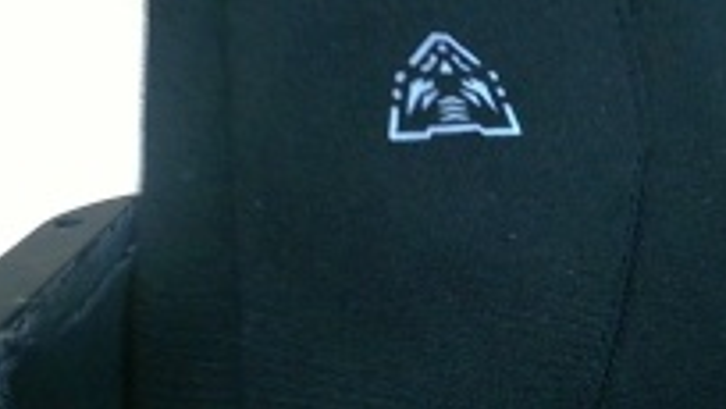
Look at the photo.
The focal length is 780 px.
Q1. how far away is the spot @ [514, 264] from the camera in this shot
I need it in mm. Digits only.
A1. 93

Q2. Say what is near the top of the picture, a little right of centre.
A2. a pale printed logo

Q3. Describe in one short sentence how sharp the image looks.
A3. The image is soft and grainy, with little fine detail.

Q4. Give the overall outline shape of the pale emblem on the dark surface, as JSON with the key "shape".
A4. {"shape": "triangle"}

Q5. What's the spatial distance between the point at [258, 378] and the spot @ [514, 264]? I need it in mm. Digits only.
A5. 33

Q6. Depth reading at the point at [535, 382]? I need it in mm. Digits only.
A6. 88

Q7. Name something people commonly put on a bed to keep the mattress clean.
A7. a fitted sheet

